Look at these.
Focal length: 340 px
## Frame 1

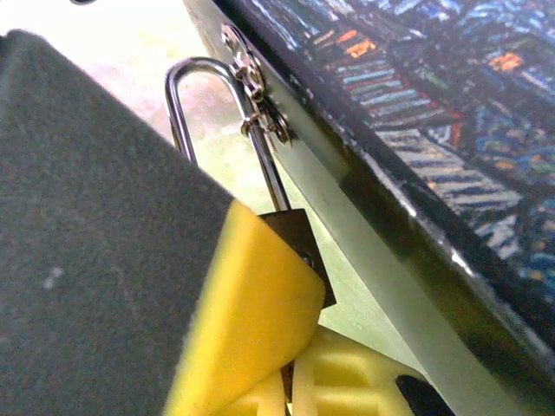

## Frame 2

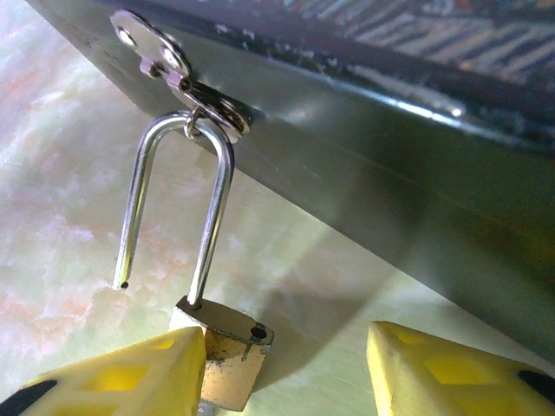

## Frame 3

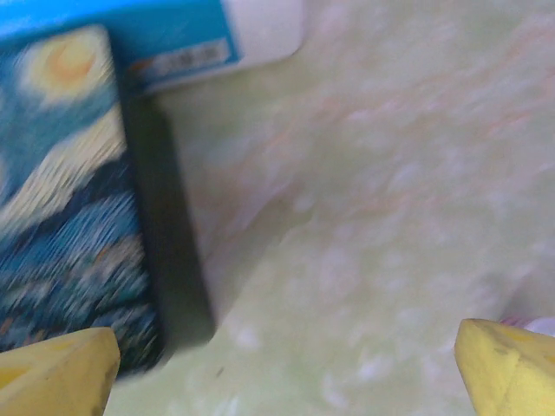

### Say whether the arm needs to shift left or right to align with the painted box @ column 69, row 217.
Left.

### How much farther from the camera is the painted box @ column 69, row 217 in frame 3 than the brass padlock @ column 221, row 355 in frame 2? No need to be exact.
55 mm.

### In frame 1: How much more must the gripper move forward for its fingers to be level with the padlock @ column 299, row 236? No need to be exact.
6 mm.

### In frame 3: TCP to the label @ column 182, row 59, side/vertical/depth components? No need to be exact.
68 mm to the left, 69 mm up and 180 mm forward.

